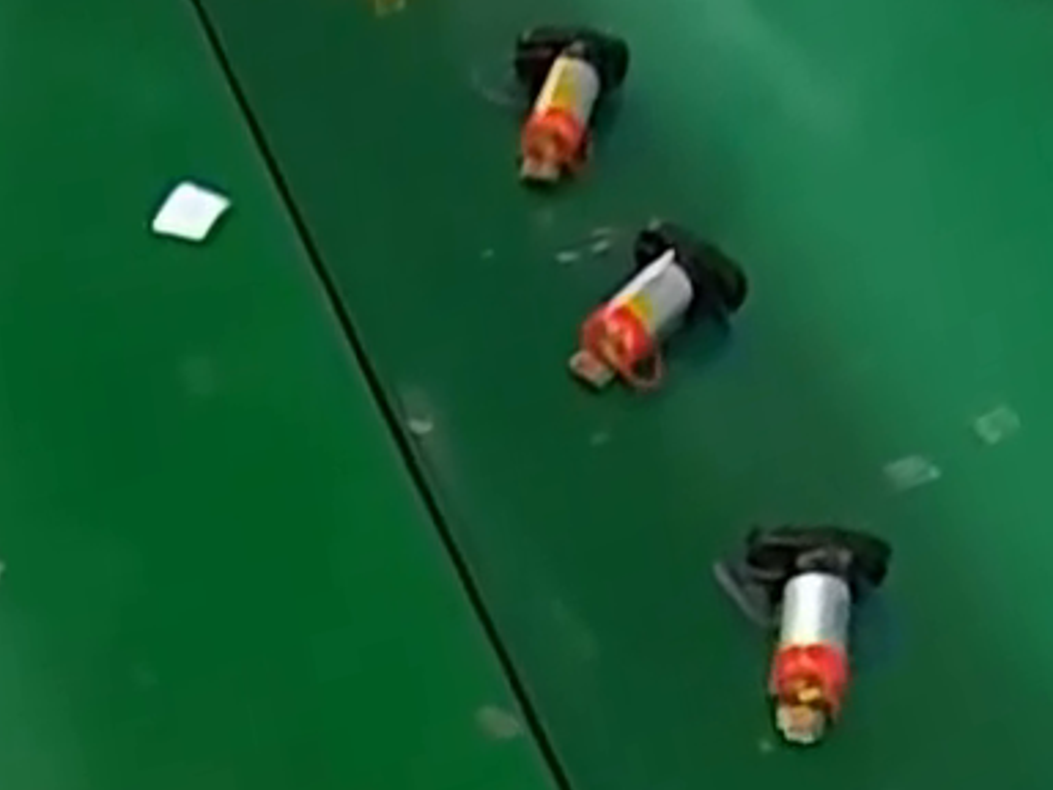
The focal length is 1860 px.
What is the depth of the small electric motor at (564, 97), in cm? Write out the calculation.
Opposite edges: (556, 27), (556, 185)
Actual size: about 4.6 cm
Size in the image = 185 - 27 = 158 px
Distance = focal length * actual size / size in the image = 1860 * 4.6 / 158 = 54.2 cm
